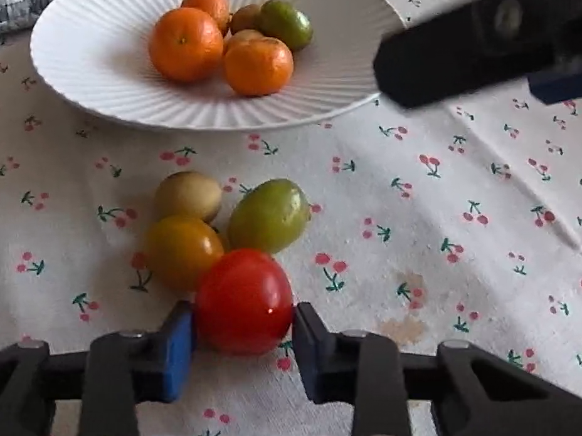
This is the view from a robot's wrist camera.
1. gripper aperture needed for the green fruit near (269, 218), in inches? A rough figure will do. Number only.
1
2. Would a ruler show the red tomato near (245, 295) as wider than 2 in?
No
3. The white ribbed plate is how far from the camera, in inches? A rough figure will do. Number only.
10
4. Which lies at a shorter distance from the camera: the red tomato near (245, 295) or the green fruit near (269, 218)?
red tomato
